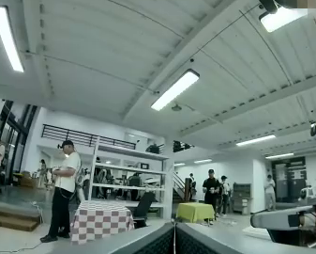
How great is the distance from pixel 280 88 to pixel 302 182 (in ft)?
14.446

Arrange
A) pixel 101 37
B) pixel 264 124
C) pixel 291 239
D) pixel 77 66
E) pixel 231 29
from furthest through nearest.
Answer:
pixel 264 124
pixel 77 66
pixel 101 37
pixel 231 29
pixel 291 239

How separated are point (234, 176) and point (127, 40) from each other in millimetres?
5427

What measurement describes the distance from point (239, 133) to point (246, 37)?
3.388 meters

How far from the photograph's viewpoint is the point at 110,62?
7.650 feet

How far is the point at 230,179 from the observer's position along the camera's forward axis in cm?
484.5

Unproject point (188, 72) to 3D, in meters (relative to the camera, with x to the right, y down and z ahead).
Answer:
(0.405, -0.743, 1.891)

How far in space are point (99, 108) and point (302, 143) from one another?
7.191m

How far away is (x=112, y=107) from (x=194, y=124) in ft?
7.729

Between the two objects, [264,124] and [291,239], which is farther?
[264,124]

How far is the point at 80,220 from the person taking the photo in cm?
121.9

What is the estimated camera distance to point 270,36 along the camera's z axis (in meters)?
1.434

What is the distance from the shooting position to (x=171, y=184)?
371.0cm

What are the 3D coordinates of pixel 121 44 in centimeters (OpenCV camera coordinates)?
(-54.2, -120.6, 199.5)

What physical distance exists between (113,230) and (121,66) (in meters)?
2.429

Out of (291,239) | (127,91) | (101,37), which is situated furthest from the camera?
(127,91)

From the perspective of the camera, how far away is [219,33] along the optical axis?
1629 millimetres

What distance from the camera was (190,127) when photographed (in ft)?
14.225

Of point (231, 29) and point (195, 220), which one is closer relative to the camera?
point (231, 29)

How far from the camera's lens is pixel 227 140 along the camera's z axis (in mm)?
4932

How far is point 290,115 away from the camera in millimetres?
2838

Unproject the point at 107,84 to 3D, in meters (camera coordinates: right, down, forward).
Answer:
(-1.021, -0.877, 2.856)

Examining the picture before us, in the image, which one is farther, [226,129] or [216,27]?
[226,129]
